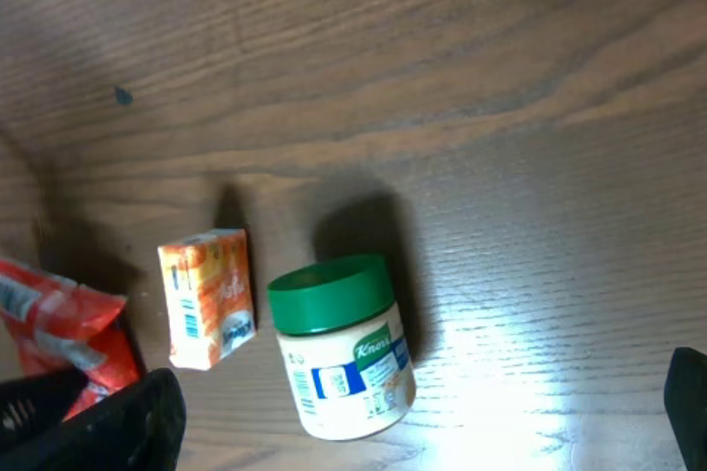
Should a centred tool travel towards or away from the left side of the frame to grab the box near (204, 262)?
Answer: towards
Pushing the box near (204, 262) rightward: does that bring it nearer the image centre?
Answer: yes
